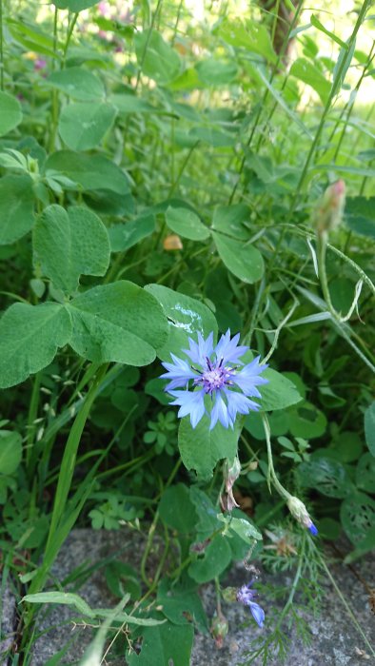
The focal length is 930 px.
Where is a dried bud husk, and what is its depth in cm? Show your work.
Pixel: (229, 482)
Endpoints: (226, 510), (235, 456)
Apparent size = sqrt((235 - 226)**2 + (510 - 456)**2) = 55 px
Actual size ~ 2.1 cm
Distance = focal length * actual size / apparent size = 930 * 2.1 / 55 = 35.5 cm
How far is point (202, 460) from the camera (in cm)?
35.5
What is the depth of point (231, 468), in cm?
35.8
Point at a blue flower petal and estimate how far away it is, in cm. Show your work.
Pixel: (189, 404)
Endpoints: (179, 391), (200, 420)
Apparent size = sqrt((200 - 179)**2 + (420 - 391)**2) = 36 px
Actual size ~ 1.3 cm
Distance = focal length * actual size / apparent size = 930 * 1.3 / 36 = 33.6 cm
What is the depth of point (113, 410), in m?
0.460
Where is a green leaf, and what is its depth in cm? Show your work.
Pixel: (117, 324)
Endpoints: (71, 317), (167, 332)
Apparent size = sqrt((167 - 71)**2 + (332 - 317)**2) = 97 px
Actual size ~ 3.8 cm
Distance = focal length * actual size / apparent size = 930 * 3.8 / 97 = 36.4 cm
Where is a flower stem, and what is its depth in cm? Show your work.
Pixel: (270, 462)
Endpoints: (262, 414), (286, 500)
Apparent size = sqrt((286 - 262)**2 + (500 - 414)**2) = 89 px
Actual size ~ 3.4 cm
Distance = focal length * actual size / apparent size = 930 * 3.4 / 89 = 35.5 cm
